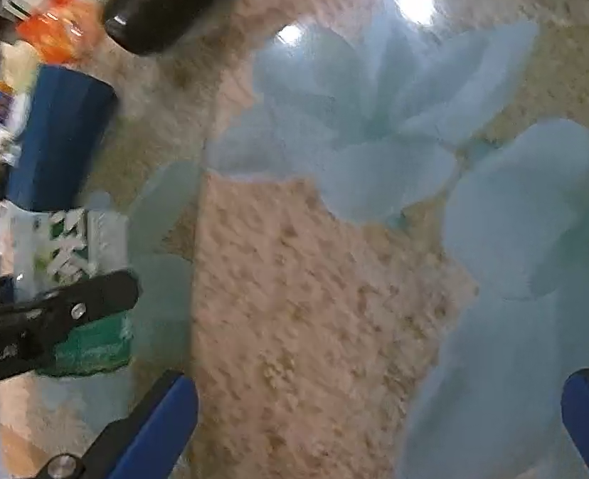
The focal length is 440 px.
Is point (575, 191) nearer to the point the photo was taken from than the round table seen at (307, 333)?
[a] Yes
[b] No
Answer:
a
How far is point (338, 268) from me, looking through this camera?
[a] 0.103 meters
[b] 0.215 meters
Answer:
b
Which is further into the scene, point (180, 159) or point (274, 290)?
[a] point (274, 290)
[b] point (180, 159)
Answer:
b
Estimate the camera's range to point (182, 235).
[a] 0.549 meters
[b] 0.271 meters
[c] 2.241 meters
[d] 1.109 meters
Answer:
b
